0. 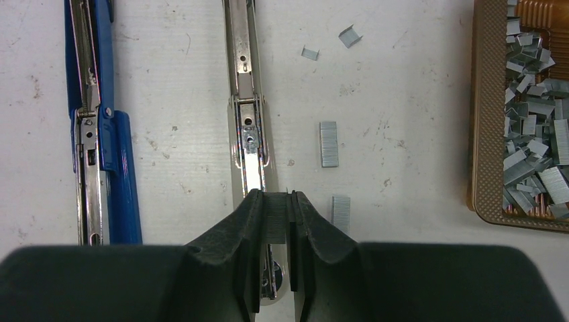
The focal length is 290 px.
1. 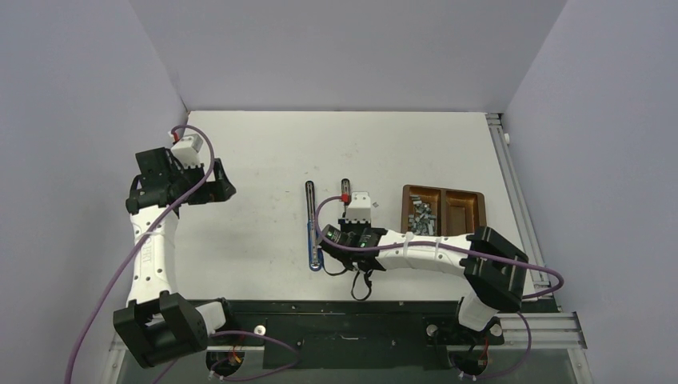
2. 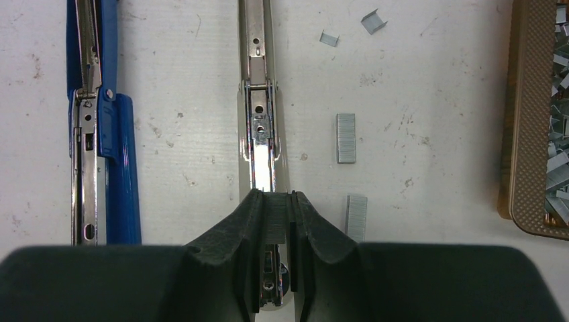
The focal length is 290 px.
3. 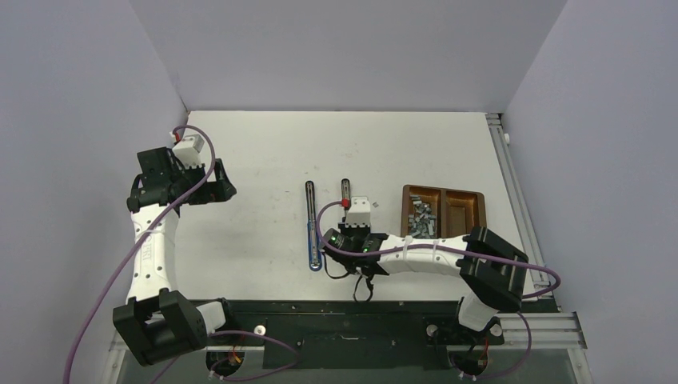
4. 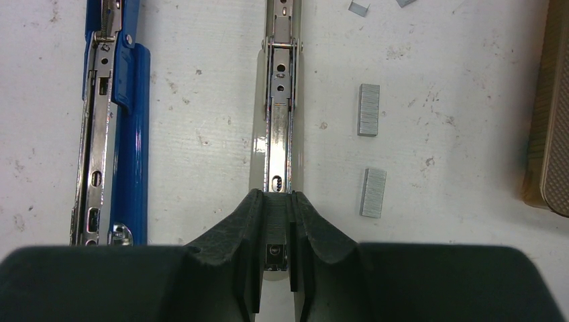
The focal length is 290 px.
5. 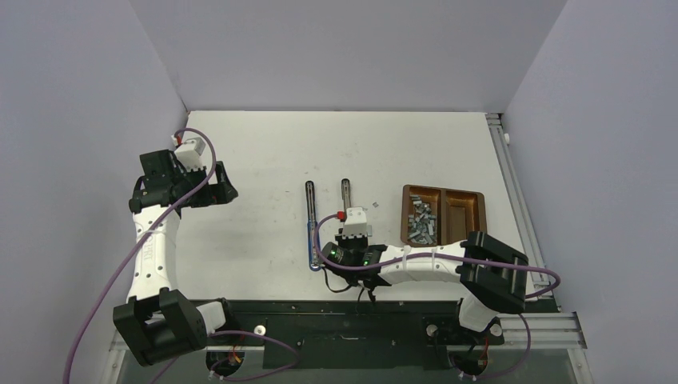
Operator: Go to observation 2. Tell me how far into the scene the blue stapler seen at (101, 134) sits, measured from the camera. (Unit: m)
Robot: 0.181m from the camera.
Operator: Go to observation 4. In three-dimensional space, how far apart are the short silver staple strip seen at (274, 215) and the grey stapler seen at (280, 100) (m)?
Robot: That's roughly 0.068m.
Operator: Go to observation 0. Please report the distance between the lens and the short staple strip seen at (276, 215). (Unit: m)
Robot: Its depth is about 0.137m.
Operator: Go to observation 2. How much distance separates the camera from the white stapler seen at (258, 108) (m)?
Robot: The depth is 0.187m.
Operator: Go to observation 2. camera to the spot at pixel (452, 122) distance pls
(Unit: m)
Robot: I'd say 0.216m.
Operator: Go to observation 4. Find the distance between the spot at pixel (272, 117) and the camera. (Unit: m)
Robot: The depth is 0.173m.
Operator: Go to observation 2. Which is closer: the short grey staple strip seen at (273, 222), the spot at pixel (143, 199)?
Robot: The short grey staple strip seen at (273, 222) is nearer.
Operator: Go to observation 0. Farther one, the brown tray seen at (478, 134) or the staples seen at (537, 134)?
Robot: It's the staples.
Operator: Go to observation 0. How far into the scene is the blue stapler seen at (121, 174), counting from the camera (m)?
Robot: Roughly 0.212m.
